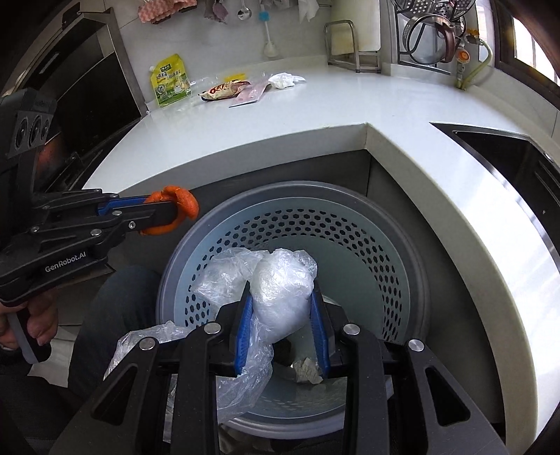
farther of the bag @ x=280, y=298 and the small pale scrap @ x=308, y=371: small pale scrap
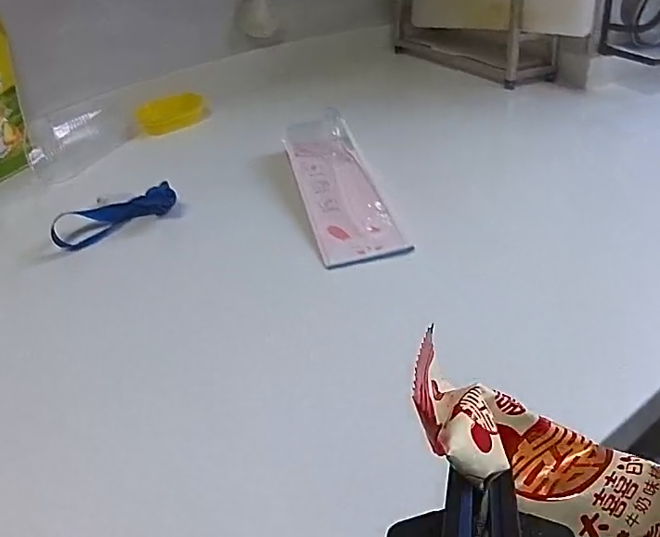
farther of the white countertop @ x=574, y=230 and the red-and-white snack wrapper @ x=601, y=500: white countertop
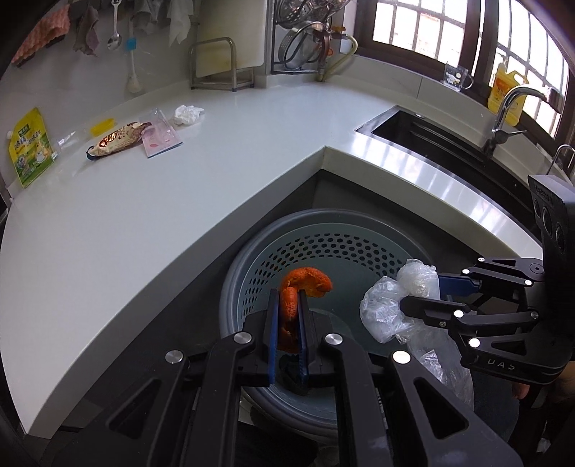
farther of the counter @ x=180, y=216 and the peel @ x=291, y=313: counter
